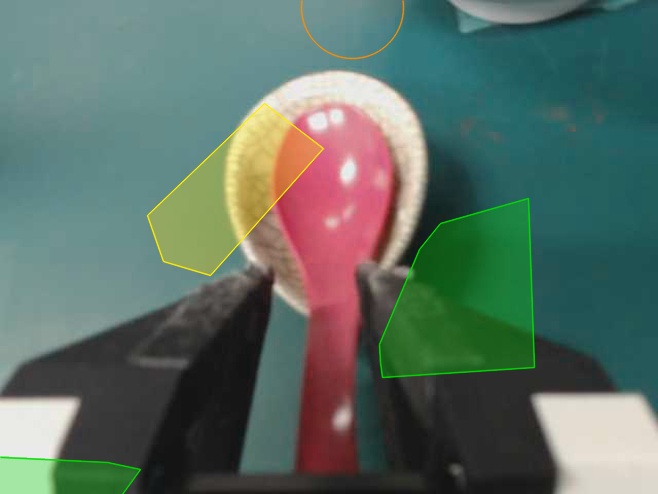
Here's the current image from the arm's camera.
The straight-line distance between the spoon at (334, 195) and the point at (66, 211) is 0.116 m.
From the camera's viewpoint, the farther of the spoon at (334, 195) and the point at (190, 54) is the point at (190, 54).
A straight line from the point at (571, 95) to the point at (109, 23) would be 0.214 m long.
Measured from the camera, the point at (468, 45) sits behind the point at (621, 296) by 0.063 m.
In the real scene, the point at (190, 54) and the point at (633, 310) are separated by 0.210 m, point to point.
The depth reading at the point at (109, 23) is 0.320 m.
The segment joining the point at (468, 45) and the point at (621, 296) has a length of 0.120 m.
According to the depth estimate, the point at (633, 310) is 0.202 m from the camera.
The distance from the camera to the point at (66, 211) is 0.266 m.
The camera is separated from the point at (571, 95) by 0.246 m.
